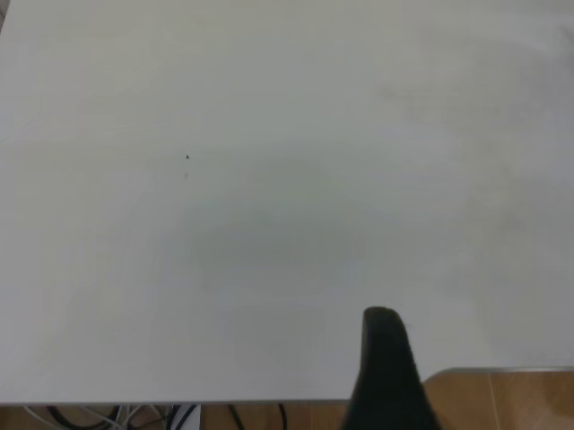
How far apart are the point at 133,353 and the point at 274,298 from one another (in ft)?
0.42

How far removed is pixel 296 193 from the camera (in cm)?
53.7

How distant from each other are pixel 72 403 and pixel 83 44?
0.38 m

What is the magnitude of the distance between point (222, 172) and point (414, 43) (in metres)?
0.27

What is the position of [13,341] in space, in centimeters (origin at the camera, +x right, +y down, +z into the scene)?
(-23.6, 10.2, 46.9)

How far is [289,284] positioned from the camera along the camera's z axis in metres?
0.50

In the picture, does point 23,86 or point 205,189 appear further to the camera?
point 23,86

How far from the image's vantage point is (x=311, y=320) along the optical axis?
0.48m

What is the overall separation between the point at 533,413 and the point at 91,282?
983mm

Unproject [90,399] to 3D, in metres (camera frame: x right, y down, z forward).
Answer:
(-0.165, 0.145, 0.451)

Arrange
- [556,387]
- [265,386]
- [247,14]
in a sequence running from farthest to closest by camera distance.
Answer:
1. [556,387]
2. [247,14]
3. [265,386]

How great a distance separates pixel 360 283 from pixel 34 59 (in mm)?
424

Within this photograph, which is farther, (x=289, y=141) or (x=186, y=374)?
(x=289, y=141)

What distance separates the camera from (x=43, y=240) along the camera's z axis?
0.51m

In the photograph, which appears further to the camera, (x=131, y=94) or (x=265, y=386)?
(x=131, y=94)

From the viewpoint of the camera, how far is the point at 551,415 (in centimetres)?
113.3

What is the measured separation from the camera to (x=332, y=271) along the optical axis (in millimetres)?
503

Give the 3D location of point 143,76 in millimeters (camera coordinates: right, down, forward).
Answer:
(-160, -156, 594)

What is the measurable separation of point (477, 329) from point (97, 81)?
45.5 centimetres

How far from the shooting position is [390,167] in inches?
21.79

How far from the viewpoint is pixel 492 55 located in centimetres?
62.0

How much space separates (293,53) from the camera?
61.4 cm

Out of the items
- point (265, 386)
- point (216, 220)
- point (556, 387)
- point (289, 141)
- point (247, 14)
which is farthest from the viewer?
point (556, 387)
